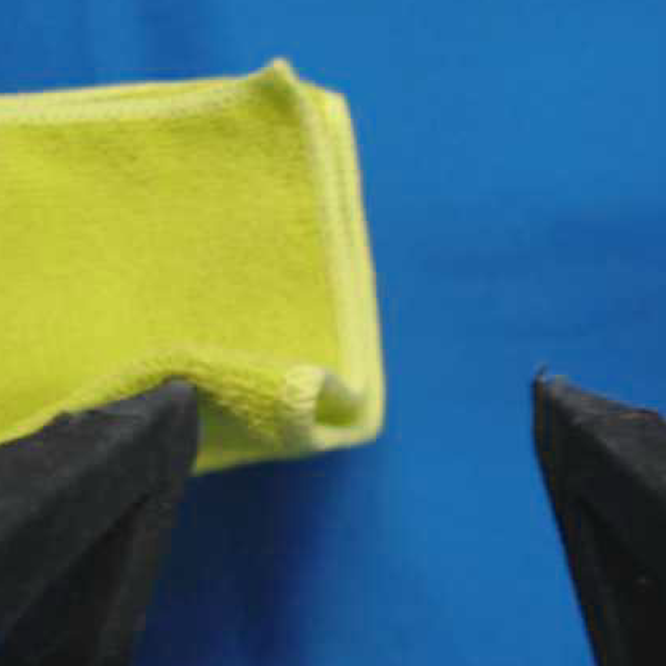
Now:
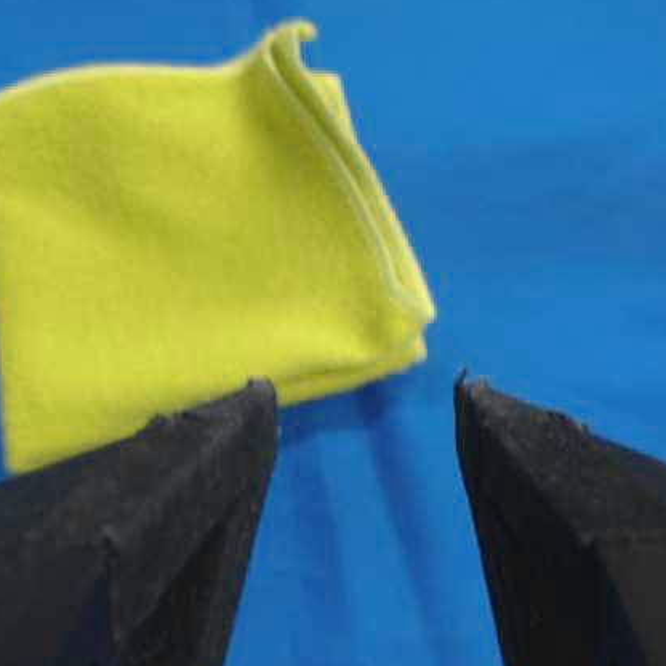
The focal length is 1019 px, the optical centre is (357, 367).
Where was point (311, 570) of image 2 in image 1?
out of view
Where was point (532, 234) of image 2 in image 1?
[609, 328]
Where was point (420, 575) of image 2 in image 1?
out of view
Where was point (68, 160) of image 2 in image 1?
out of view
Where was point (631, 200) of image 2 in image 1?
out of view
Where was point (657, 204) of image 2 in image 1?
out of view
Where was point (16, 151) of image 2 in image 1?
out of view
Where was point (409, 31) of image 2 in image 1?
out of view
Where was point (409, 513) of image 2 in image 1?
out of view
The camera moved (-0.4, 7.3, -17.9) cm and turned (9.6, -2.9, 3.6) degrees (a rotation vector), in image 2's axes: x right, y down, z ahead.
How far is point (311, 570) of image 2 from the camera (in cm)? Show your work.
Match in image 1: out of view, so can't triangulate
Estimated depth ~ 32.3 cm
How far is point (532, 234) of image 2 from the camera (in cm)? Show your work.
Match in image 1: (609, 328)
Lens distortion: small
Corrected for the turn = (609, 328) rotated by (-9.6, 2.9, -3.6) degrees = (669, 482)
Parallax in y = 482 - 234 = 248 px
Pixels from centre = 482 - 367 = 115 px
Depth = (focal length * move down - pixels from centre * move ahead) / parallax = (1019 * 7.3 - 115 * (-17.9)) / 248 = (7438.7 - (-2058.5)) / 248 = 9497.2 / 248 = 38.3 cm
